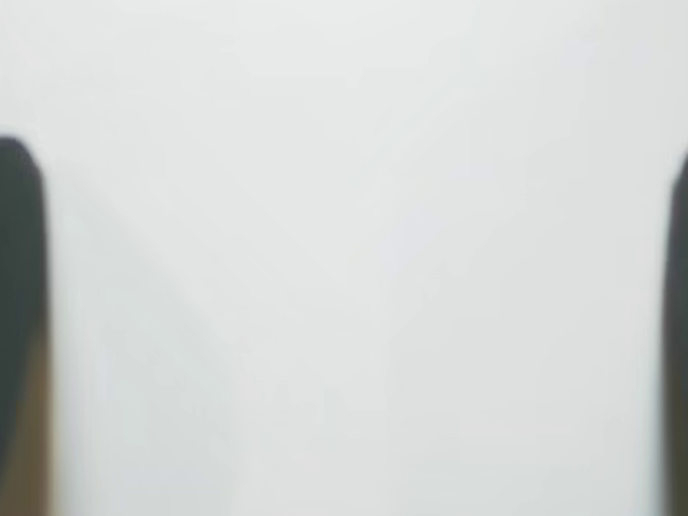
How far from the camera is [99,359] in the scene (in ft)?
0.416

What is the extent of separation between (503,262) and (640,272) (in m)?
0.018

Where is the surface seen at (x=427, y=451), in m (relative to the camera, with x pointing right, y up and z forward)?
(0.011, -0.026, 0.127)

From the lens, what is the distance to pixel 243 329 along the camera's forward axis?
126 millimetres

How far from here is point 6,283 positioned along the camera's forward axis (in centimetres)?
9.5

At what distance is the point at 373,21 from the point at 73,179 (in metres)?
0.044

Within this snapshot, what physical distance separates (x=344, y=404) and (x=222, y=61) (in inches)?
1.88

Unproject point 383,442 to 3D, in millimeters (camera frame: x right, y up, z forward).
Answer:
(5, -25, 127)

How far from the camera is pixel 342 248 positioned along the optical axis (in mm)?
124

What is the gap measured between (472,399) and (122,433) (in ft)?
0.155

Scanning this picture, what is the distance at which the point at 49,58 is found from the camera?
122mm

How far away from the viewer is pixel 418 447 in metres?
0.127

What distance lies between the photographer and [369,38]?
0.121 metres

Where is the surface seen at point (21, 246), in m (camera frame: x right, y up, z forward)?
(-0.033, 0.001, 0.098)

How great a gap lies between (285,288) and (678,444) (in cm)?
5.7

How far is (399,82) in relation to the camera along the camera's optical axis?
0.397ft

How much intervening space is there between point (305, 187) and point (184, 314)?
2.3cm

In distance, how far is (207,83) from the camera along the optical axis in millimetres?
122
